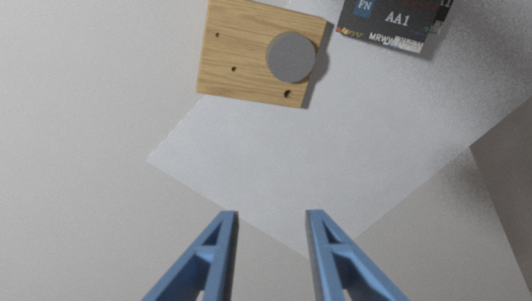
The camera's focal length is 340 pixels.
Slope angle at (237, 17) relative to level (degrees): 0
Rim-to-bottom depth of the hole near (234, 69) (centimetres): 0.8
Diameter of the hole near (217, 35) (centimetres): 0.4
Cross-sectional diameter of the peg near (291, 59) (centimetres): 4.6
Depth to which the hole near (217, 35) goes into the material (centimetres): 0.3
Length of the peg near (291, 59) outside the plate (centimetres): 1.3
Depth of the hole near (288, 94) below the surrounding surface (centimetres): 1.5
